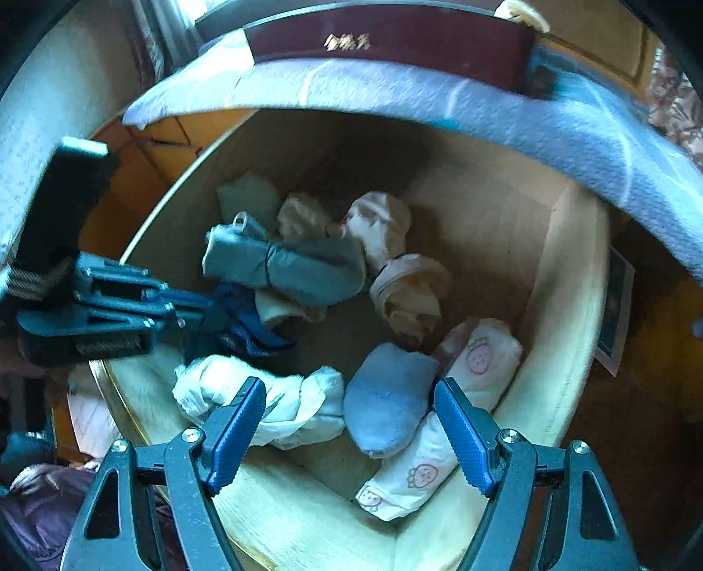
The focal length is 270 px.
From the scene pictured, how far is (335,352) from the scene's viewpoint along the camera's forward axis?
0.238 meters

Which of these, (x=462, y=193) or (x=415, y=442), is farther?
(x=462, y=193)

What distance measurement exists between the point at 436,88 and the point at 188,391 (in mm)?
248

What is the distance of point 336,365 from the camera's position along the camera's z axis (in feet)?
0.766

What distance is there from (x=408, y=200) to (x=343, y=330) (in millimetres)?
154

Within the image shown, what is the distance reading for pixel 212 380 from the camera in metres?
0.169

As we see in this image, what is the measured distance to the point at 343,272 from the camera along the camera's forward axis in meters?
0.220

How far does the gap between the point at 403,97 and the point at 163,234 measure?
8.84 inches

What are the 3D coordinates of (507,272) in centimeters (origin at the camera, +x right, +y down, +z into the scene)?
(14.6, -3.1, 22.4)

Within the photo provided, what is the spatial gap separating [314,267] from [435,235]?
0.125 metres

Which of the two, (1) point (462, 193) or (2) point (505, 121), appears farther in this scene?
(1) point (462, 193)

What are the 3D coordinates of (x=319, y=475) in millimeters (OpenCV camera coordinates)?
(-29, 149, 204)

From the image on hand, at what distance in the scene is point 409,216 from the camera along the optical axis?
0.257 metres

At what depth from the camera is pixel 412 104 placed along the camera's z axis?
111mm

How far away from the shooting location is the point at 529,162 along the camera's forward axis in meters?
0.217

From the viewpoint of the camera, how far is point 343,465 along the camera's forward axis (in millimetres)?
205

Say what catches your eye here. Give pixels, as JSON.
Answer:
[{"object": "white printed roll", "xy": [440, 448]}, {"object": "dark blue lace garment", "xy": [251, 325]}]

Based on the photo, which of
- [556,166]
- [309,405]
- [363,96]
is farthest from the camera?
[309,405]
